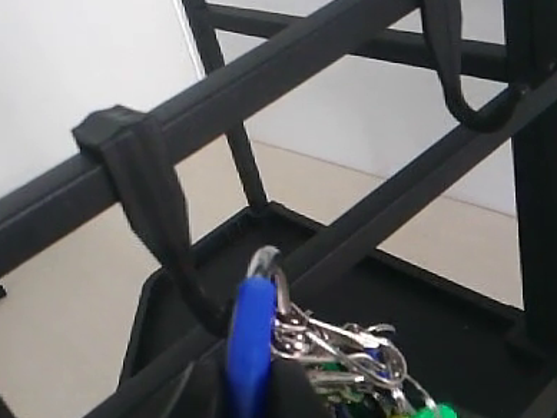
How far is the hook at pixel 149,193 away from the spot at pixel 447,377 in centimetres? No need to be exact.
roughly 23 centimeters
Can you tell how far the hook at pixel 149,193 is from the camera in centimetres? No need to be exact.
roughly 16 centimeters
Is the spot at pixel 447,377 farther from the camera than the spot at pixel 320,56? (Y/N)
Y
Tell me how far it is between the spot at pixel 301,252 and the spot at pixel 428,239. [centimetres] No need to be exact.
roughly 51 centimeters
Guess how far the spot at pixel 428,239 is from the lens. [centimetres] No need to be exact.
roughly 70 centimeters
